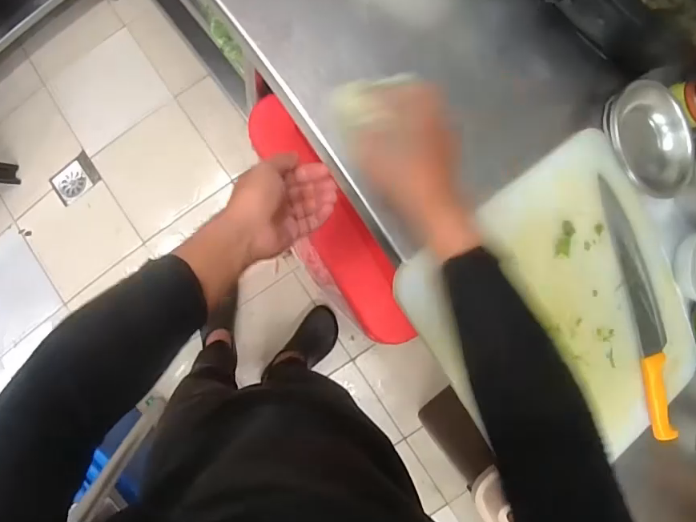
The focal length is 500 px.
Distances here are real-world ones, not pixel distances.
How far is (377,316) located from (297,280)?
1.845ft

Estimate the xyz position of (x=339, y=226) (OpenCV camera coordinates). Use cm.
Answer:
(-1.3, -5.4, 76.6)

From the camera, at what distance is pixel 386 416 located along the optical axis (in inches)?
55.55

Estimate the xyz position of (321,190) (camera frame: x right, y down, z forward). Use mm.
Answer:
(-28, -77, 535)

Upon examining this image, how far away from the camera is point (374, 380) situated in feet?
4.577

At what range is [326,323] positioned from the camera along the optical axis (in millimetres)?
1297

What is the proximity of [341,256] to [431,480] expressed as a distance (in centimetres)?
98.1

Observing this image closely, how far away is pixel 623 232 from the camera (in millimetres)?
552

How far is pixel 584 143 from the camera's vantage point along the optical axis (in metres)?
0.547

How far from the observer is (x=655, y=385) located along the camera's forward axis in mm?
562

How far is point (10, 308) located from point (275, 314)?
0.804m

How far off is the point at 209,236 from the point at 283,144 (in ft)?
1.397

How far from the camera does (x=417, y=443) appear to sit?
1422 millimetres

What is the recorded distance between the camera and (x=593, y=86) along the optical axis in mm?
624

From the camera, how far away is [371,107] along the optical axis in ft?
1.650

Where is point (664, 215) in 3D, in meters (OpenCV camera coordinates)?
(0.472, -0.079, 0.627)
